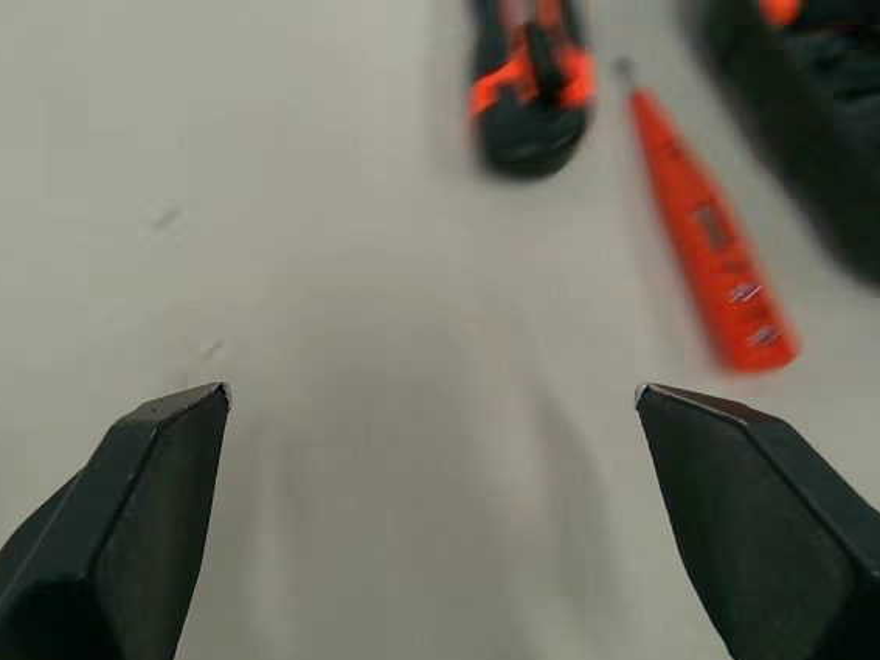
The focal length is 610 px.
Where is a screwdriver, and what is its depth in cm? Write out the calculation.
Pixel: (753, 340)
Edge pixels: (667, 230), (727, 200)
Size in pixels = √((727 − 667)² + (230 − 200)²) = 67 px
Actual size ≈ 1.8 cm
Depth = focal length × actual size / size in pixels = 610 × 1.8 / 67 = 16.4 cm
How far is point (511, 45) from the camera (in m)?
0.19
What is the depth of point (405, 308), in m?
0.17
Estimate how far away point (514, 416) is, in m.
0.16
